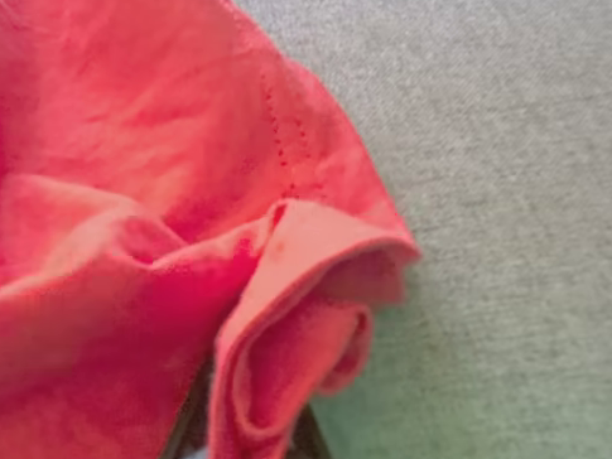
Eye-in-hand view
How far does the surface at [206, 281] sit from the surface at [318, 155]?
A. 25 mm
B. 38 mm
B. 38 mm
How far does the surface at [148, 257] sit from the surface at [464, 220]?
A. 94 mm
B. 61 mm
B. 61 mm
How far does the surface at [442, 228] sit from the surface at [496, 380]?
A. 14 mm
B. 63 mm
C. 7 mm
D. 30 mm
D. 30 mm
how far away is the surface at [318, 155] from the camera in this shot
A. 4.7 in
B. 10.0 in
A. 4.7 in
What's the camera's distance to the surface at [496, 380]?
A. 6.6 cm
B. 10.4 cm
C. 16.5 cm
B. 10.4 cm
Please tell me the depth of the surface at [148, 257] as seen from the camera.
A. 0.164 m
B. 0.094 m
B. 0.094 m
